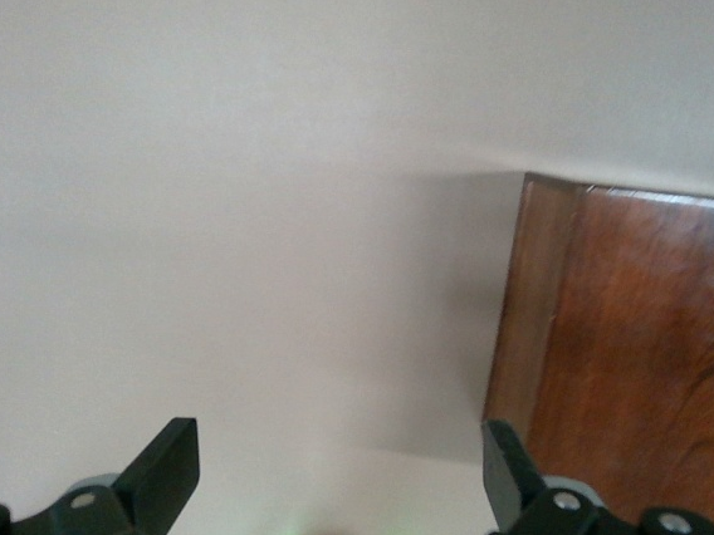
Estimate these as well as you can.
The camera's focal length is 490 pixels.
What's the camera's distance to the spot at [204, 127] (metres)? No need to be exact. about 0.62 metres
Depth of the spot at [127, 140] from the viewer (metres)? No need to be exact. about 0.64 metres
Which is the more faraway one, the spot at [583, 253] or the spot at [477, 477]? the spot at [477, 477]
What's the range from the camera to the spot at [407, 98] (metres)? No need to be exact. about 0.58 metres
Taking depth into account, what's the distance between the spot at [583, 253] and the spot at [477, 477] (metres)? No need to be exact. about 0.42 metres
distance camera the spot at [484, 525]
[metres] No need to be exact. about 0.70 metres
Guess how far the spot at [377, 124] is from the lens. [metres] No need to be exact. about 0.59 metres
